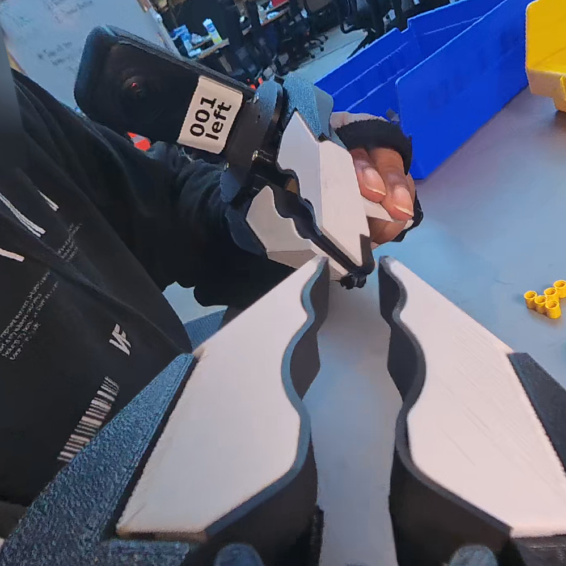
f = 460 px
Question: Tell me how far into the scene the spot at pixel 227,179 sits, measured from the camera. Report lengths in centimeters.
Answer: That's 28.4cm.

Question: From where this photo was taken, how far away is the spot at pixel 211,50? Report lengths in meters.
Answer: Approximately 4.468m.

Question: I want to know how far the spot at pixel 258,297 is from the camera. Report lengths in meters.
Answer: 0.428m or so.

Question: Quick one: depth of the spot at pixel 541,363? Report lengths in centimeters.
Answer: 22.1cm or so.

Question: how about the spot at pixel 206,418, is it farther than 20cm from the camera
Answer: no

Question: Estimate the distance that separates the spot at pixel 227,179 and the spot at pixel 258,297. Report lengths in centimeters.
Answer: Estimated: 16.3cm.

